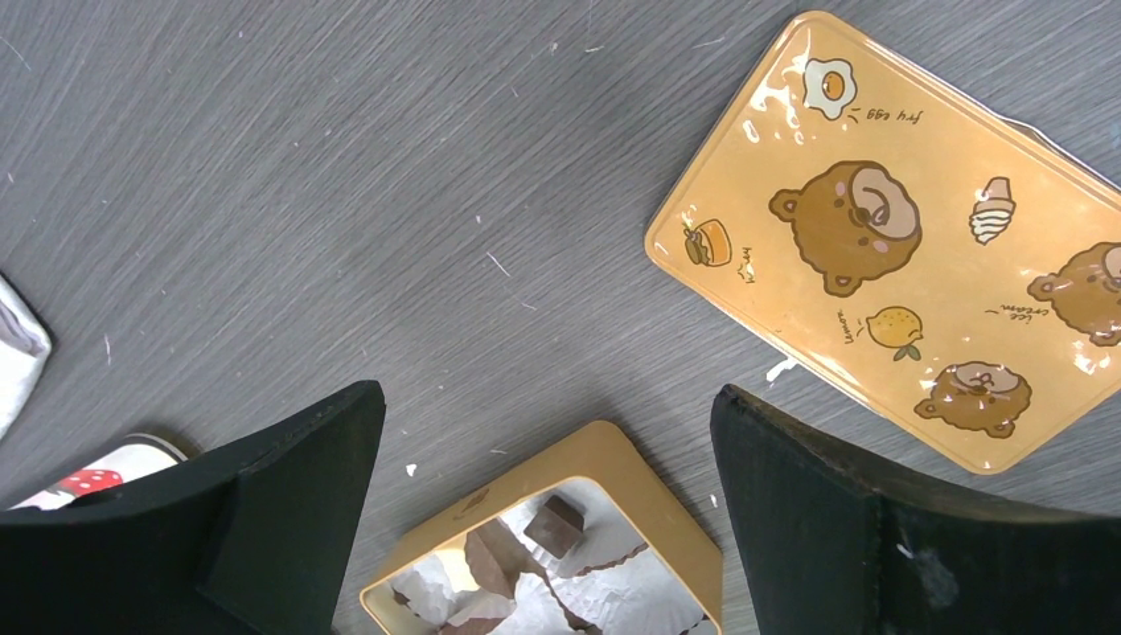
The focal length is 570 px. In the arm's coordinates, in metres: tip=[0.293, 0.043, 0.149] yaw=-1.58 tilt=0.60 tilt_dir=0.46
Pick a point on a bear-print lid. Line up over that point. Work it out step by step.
Bear-print lid: pixel (881, 221)
Going straight down, the gripper lands at: (632, 268)
Error right in the picture: about 0.101 m
Error up in the picture: about 0.030 m
Picture right, in the arm's axes = (cos(yaw), sin(yaw)) = (cos(-1.58), sin(-1.58)) = (-0.009, -1.000)
Picture up, in the arm's axes = (-sin(yaw), cos(yaw)) = (1.000, -0.009)
Move = error right * picture right + error up * picture up = 0.101 * (-0.009, -1.000) + 0.030 * (1.000, -0.009) = (0.029, -0.101) m
New position = tip + move = (0.293, 0.043) + (0.029, -0.101) = (0.322, -0.058) m
Length of the move = sqrt(0.029^2 + (-0.101)^2) = 0.105 m
Lined up before the move (within 0.02 m)? 0.105 >= 0.02, so no
